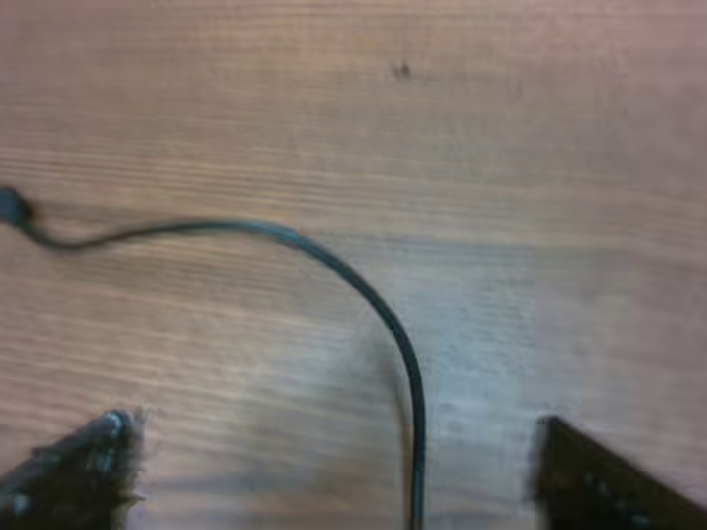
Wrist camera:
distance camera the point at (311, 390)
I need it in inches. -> 6.9 inches.
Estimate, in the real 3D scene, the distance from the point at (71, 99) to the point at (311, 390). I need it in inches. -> 7.2 inches.
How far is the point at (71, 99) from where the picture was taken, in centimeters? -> 22.7 centimeters.
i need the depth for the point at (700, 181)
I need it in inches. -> 7.7 inches.
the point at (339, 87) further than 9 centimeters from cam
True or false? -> True.
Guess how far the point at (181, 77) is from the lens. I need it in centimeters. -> 22.8 centimeters.
